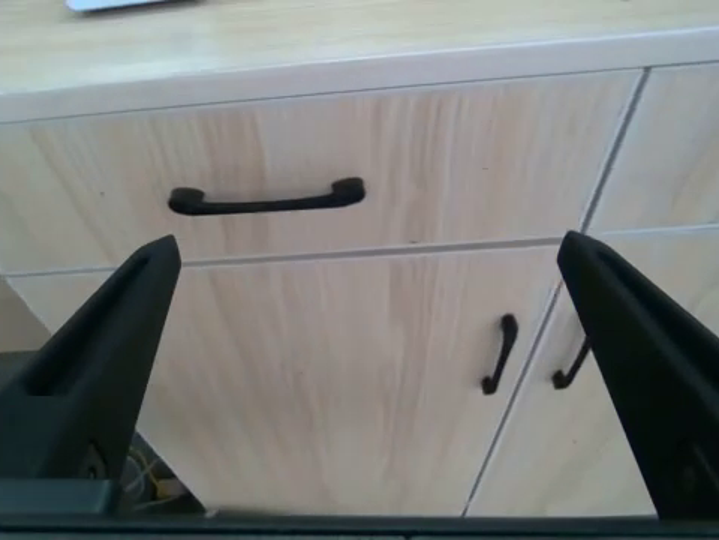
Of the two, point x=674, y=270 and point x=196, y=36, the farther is point x=674, y=270.
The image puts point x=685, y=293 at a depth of 41.2 cm.
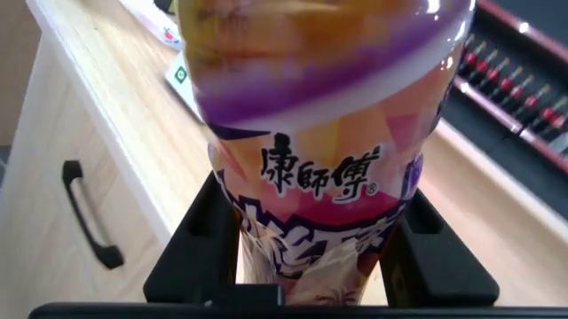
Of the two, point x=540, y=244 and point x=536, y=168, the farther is point x=536, y=168.
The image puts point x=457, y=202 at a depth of 50.4 cm.
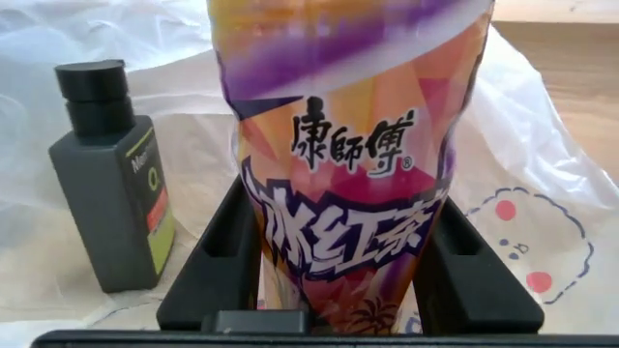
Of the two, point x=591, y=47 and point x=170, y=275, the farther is point x=591, y=47.
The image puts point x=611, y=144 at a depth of 28.4 cm.
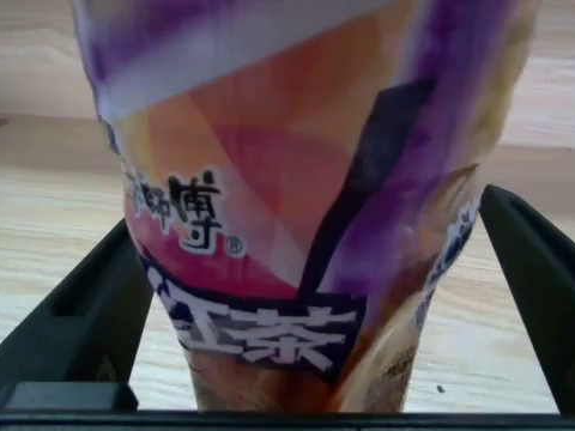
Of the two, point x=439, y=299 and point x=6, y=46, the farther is point x=6, y=46.
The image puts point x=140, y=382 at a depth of 16.9 cm.
